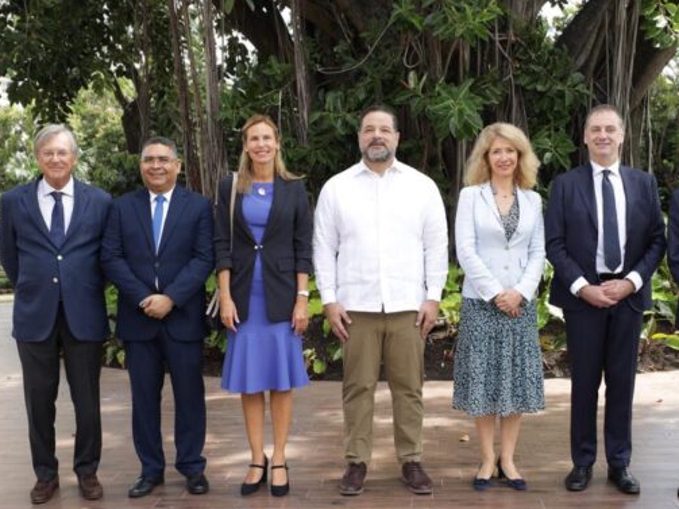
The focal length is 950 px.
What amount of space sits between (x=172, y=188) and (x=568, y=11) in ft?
30.6

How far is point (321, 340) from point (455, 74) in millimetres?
2316

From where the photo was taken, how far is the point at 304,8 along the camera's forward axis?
8.10 meters

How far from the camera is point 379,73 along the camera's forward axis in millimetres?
7361

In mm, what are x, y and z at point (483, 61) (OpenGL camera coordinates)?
(1125, 1494, -7413)

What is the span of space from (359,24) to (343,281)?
401cm

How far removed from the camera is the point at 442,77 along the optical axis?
7.18 meters

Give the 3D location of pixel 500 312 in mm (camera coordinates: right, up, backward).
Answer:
(714, -259, -4182)

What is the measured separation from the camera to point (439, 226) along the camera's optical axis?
418 centimetres

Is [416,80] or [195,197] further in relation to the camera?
[416,80]

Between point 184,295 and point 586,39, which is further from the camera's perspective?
point 586,39

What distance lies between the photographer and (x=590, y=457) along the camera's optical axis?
4.19 metres

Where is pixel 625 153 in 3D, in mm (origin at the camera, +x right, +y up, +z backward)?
(2370, 835, -7817)

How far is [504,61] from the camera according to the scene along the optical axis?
24.3 feet

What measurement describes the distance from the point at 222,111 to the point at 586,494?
4.53 metres

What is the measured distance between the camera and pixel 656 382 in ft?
22.3

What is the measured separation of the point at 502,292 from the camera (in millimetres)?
4097

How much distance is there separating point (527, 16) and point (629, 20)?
0.79 metres

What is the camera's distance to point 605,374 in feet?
14.3

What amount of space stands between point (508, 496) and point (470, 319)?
2.62 feet
